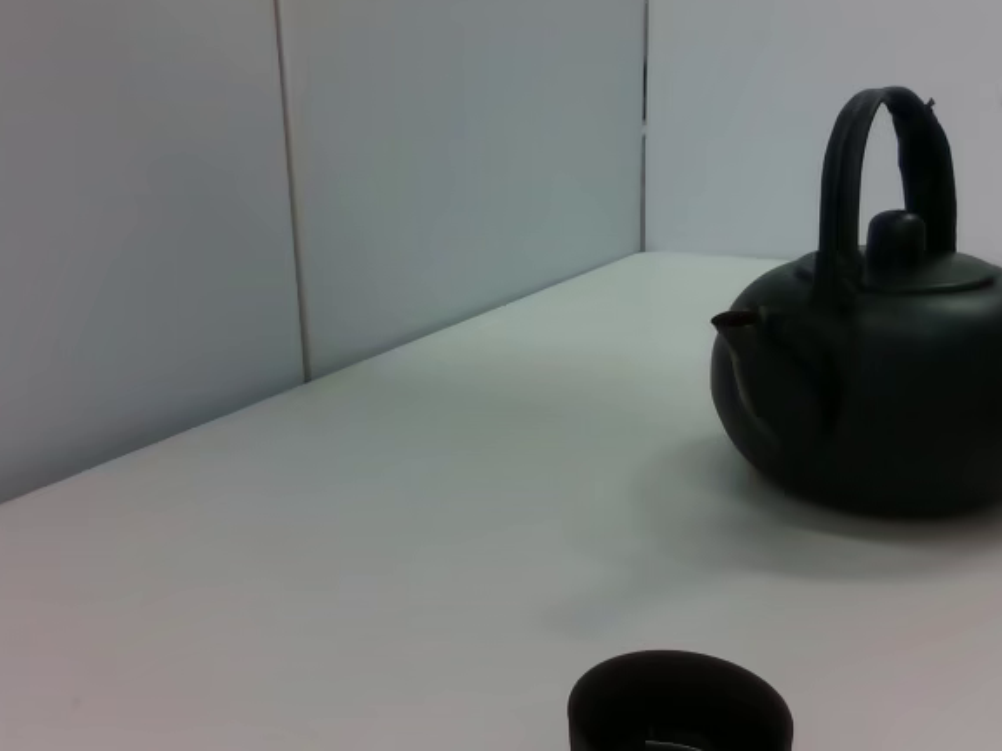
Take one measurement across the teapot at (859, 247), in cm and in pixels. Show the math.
True size ~ 15.6 cm
Endpoints: (859, 94), (859, 513)
Apparent size = 513 - 94 = 419 px
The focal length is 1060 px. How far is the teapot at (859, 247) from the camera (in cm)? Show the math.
Distance = focal length * true size / apparent size = 1060 * 15.6 / 419 = 39.5 cm
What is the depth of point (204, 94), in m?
0.524
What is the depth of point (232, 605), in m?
0.367
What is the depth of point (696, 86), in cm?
84.5
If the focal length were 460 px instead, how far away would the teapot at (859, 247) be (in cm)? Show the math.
Distance = focal length * true size / apparent size = 460 * 15.6 / 419 = 17.1 cm
